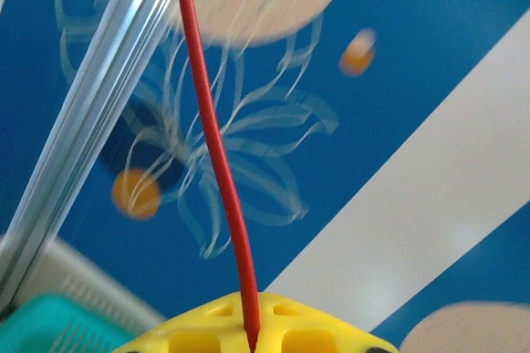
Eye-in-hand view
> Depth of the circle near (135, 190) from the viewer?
0.42 m.
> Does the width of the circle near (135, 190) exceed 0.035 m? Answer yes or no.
Yes.
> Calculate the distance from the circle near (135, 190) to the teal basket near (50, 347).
0.23 m.
